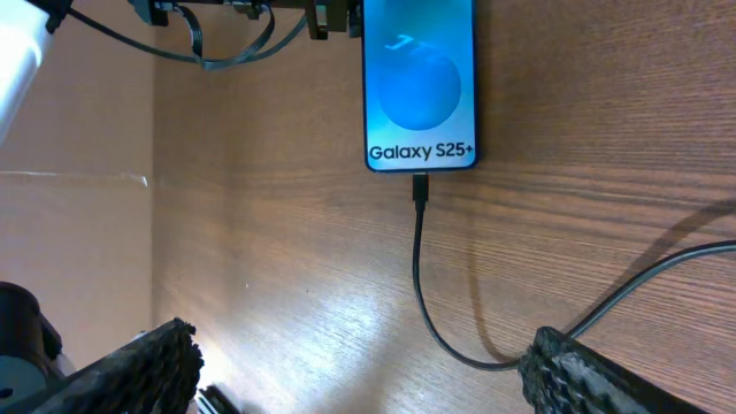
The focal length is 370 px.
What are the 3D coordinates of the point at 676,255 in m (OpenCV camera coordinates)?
(0.150, 0.024, 0.178)

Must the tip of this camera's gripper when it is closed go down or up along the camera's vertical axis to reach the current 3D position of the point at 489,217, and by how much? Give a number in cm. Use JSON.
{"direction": "up", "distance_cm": 2.7}

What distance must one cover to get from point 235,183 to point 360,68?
0.917 ft

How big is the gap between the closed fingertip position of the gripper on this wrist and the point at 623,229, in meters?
0.170

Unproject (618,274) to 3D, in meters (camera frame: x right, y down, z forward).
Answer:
(0.135, 0.036, 0.196)

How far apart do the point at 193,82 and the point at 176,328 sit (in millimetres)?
663

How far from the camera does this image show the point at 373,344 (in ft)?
1.085

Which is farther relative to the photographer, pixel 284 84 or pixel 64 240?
pixel 64 240

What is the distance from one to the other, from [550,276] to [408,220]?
113 millimetres

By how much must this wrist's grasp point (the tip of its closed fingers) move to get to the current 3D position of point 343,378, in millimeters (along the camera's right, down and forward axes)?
(-21, 134, 267)

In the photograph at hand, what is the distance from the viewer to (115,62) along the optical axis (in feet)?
2.496

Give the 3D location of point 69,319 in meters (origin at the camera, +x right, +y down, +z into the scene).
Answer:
(-0.602, 0.231, 0.753)

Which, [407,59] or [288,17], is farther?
[288,17]

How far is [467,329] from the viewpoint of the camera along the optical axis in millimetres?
262

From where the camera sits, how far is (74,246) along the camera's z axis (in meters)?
0.746

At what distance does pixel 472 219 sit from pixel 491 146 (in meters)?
0.051

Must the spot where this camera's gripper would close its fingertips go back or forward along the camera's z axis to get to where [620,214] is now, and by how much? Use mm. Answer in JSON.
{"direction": "forward", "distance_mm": 100}

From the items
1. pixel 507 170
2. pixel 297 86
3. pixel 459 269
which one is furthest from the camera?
pixel 297 86

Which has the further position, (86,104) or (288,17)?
(86,104)

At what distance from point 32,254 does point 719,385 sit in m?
0.959

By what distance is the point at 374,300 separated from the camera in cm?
32.9

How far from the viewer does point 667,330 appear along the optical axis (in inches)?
7.15

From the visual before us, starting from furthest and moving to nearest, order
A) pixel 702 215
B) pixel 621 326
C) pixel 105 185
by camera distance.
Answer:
pixel 105 185 > pixel 621 326 > pixel 702 215

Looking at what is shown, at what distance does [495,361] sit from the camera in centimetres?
24.7

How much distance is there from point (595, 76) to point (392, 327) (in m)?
0.229

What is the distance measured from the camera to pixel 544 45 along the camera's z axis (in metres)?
0.223

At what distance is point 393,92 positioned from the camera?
0.250 m
